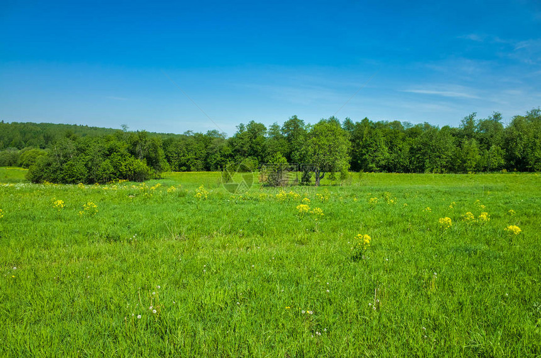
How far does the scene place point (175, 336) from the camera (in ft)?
9.78

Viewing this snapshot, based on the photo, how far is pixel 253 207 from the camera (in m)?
11.7

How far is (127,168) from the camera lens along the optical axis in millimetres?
56344

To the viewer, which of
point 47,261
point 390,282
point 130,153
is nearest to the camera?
point 390,282

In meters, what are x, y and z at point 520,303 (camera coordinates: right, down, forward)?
(3.86, 1.92, 3.77)

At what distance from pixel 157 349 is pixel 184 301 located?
0.90 meters

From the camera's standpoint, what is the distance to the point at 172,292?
13.0 ft

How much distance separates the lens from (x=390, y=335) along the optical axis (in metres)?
3.05

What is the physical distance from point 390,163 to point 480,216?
70.6 meters

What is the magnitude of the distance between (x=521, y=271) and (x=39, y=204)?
16430 millimetres

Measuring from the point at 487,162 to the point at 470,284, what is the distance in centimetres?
7550

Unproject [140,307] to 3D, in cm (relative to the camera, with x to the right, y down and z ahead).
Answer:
(-187, 186, 352)

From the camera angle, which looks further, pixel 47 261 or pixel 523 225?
pixel 523 225

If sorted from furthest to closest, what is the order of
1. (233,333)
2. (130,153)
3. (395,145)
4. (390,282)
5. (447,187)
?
(395,145)
(130,153)
(447,187)
(390,282)
(233,333)

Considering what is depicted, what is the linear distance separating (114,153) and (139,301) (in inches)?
2616

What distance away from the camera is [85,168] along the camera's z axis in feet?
192

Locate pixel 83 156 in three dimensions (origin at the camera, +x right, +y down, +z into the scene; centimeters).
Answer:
(-4603, -559, 6025)

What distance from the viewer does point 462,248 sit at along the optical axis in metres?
6.23

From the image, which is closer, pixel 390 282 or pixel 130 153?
pixel 390 282

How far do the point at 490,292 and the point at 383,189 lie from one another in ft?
93.4

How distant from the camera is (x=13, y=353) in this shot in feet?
9.00

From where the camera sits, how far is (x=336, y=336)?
304 cm

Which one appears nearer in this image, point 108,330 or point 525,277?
point 108,330
